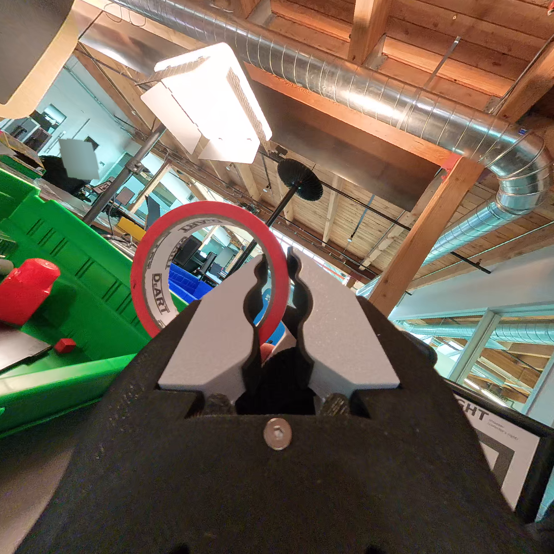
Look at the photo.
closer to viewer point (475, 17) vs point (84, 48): Point (475, 17)
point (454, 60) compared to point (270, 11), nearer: Point (454, 60)
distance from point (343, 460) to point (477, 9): 276 centimeters
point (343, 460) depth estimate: 5 centimeters
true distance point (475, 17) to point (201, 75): 237 centimeters
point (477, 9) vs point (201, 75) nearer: Point (201, 75)
